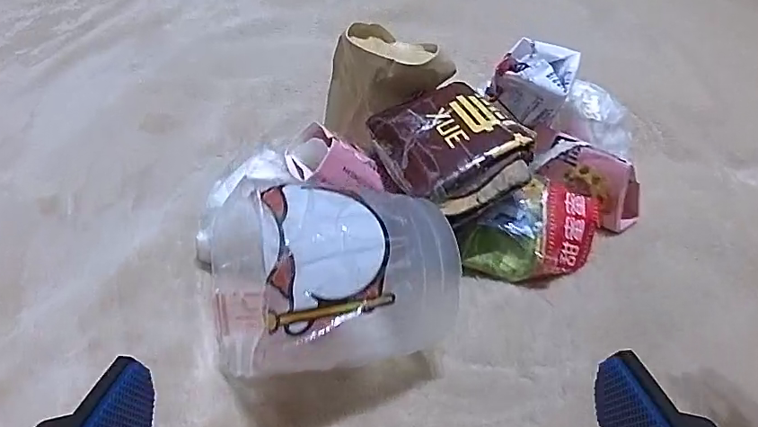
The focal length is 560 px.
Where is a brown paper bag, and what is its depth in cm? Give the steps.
Pixel: (380, 68)
Edge pixels: (338, 38), (399, 105)
Size in the image = √((399 − 338)² + (105 − 38)²) = 91 px
Physical size ≈ 4.2 cm
Distance from the camera = focal length × physical size ÷ size in the image = 560 × 4.2 ÷ 91 = 25.8 cm
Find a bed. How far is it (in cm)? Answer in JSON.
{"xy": [16, 77], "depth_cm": 34.0}
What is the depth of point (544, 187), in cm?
24.4
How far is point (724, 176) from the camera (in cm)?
30.3
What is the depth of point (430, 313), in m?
0.18
